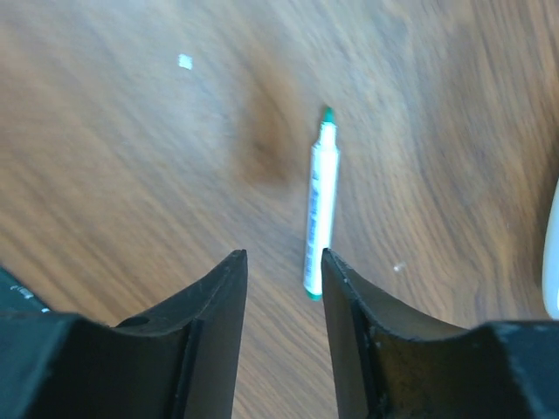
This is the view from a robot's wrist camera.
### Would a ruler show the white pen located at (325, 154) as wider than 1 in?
nope

